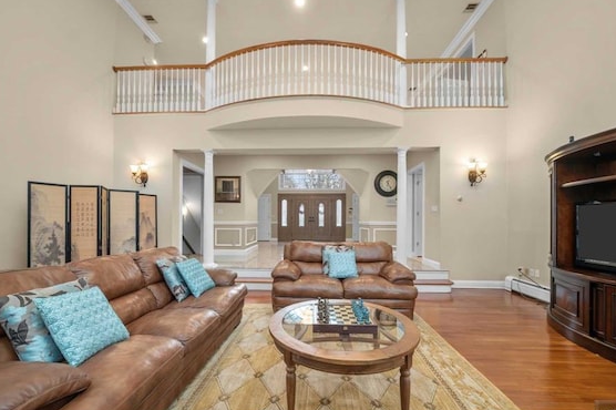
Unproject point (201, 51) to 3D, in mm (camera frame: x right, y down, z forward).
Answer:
(-2635, -3798, 7181)

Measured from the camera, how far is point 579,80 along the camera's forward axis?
3700 mm

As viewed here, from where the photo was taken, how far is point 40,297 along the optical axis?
1690 mm

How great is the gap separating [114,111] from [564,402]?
705cm

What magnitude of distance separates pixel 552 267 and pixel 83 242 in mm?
5901

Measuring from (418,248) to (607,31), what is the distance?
181 inches

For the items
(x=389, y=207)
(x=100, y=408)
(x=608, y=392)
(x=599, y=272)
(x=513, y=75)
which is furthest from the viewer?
(x=389, y=207)

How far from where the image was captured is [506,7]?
16.3ft

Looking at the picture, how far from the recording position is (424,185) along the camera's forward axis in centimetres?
584

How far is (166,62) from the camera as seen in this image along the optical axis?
295 inches

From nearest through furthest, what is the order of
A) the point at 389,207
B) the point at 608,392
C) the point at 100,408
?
the point at 100,408, the point at 608,392, the point at 389,207

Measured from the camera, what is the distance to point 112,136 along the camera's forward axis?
5.42 meters

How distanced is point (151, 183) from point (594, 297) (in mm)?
6357

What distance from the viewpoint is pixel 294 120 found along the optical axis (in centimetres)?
493

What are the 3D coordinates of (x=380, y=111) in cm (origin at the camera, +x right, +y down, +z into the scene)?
(123, -159, 493)

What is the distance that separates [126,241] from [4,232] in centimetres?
134

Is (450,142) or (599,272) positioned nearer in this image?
(599,272)

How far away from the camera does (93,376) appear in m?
1.48

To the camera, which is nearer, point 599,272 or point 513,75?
point 599,272

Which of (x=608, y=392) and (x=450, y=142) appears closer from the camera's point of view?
(x=608, y=392)

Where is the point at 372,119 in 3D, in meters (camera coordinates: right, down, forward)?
(1.09, -1.44, 4.88)

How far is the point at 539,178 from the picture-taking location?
14.4 ft

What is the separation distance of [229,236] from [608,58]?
7.14 metres
